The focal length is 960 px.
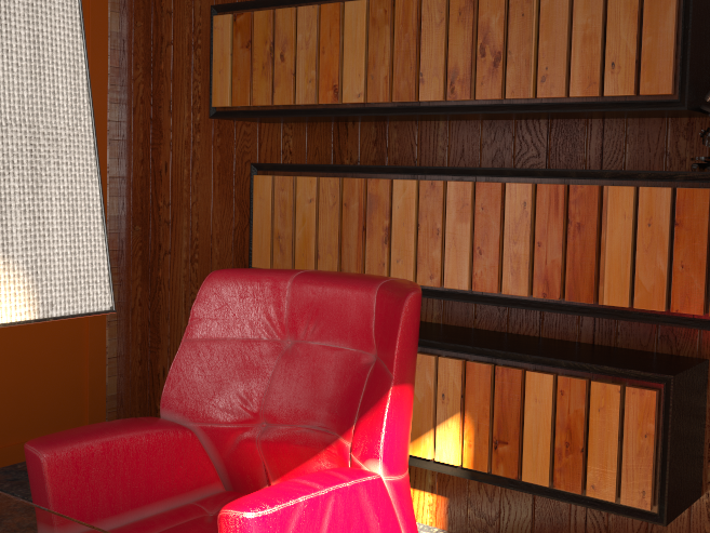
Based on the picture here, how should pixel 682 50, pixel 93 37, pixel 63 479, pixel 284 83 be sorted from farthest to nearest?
pixel 93 37 > pixel 284 83 > pixel 682 50 > pixel 63 479

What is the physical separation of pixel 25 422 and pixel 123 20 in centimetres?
170

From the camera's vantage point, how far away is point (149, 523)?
75.8 inches

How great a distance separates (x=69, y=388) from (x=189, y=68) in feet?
4.63

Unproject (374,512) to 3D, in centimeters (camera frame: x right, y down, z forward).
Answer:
(3, 44, 173)

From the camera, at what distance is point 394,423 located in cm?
179

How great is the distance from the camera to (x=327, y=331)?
2113 mm

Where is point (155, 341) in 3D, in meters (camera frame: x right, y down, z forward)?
(-0.84, 0.31, 4.01)

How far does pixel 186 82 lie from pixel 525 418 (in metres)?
1.99

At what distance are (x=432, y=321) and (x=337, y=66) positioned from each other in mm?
893

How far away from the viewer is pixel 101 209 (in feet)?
1.89

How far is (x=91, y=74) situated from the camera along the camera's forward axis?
3931mm

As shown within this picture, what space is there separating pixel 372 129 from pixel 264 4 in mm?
551

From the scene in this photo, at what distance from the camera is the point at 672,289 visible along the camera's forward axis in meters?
2.39

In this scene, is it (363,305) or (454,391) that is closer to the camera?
(363,305)

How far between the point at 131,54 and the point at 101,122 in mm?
312

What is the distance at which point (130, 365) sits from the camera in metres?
4.12

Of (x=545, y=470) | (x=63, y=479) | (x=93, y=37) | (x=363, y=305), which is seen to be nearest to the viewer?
(x=63, y=479)

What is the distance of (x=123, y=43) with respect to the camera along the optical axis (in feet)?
13.2

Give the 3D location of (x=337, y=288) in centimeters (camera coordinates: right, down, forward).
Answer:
(-4, 5, 208)

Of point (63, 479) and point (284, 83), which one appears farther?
point (284, 83)

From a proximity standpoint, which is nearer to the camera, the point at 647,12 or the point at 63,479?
the point at 63,479

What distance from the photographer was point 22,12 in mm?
532
